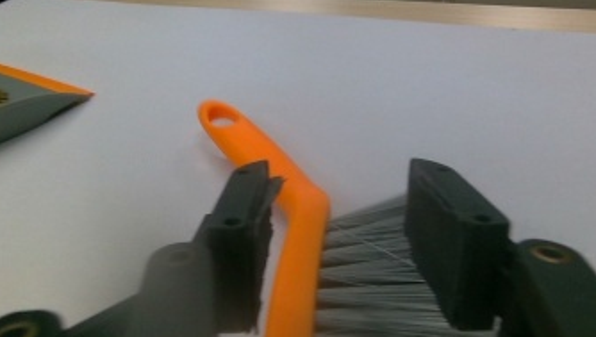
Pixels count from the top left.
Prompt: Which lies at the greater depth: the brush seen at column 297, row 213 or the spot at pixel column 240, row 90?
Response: It would be the spot at pixel column 240, row 90.

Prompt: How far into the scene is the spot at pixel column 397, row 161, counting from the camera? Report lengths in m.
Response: Roughly 0.205 meters.

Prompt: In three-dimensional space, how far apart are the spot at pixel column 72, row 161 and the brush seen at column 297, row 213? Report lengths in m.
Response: Approximately 0.151 meters.

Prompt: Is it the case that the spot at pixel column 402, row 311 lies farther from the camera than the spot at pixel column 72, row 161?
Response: no

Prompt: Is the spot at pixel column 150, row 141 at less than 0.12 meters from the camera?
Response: no

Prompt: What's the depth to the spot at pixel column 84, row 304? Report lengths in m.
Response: 0.161 meters or so.

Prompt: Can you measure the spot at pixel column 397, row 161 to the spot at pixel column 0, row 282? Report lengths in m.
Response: About 0.195 meters, straight-line.

